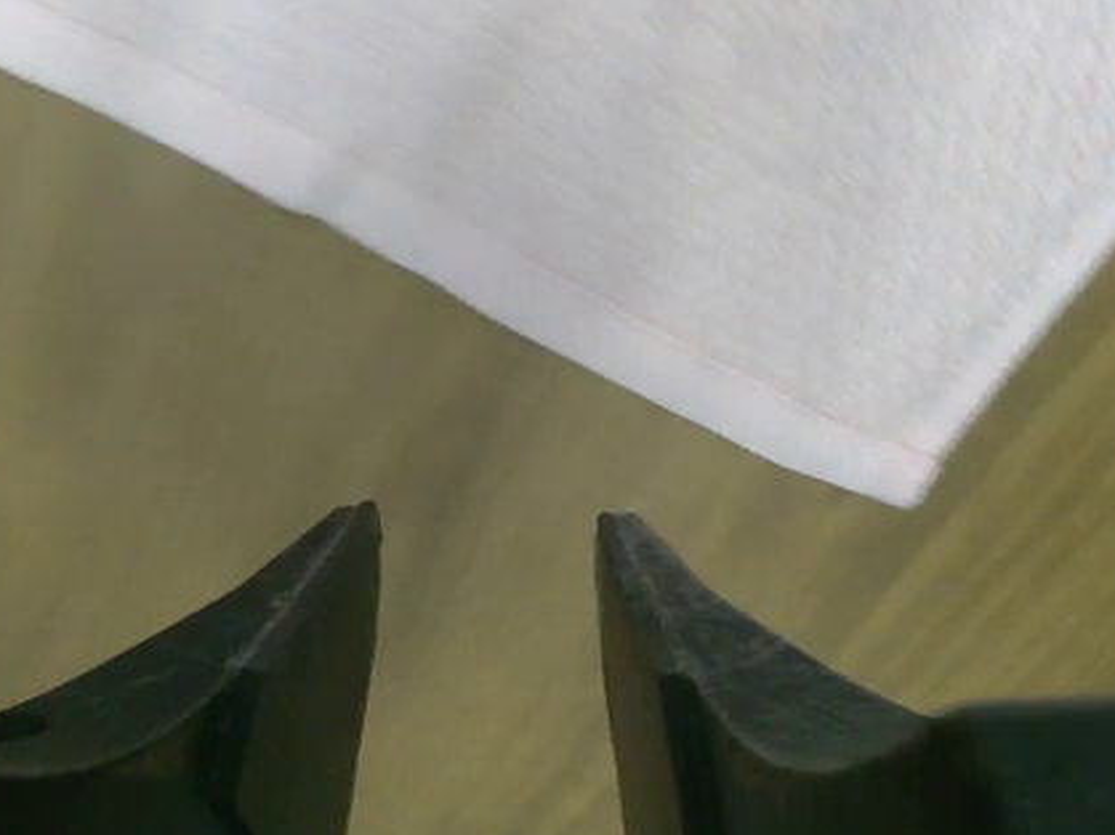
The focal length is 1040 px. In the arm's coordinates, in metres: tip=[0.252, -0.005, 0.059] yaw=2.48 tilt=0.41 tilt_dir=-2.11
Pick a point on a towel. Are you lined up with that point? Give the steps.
Towel: at (765, 78)
Going straight down, the gripper lands at: (508, 381)
Gap right in the image ≈ 0.042 m
Gap up in the image ≈ 0.054 m
Image right, in the arm's axes = (cos(yaw), sin(yaw)) = (cos(2.48), sin(2.48)) = (-0.789, 0.614)
Image up, in the arm's axes = (-sin(yaw), cos(yaw)) = (-0.614, -0.789)
Move = gap right × image right + gap up × image up = 0.042 × (-0.789, 0.614) + 0.054 × (-0.614, -0.789) = (-0.066, -0.017) m
Goal = tip + move = (0.252, -0.005) + (-0.066, -0.017) = (0.186, -0.022) m
Length of the move = √((-0.066)² + (-0.017)²) = 0.068 m
Lined up (within 0.02 m)? 0.068 ≥ 0.02, so no
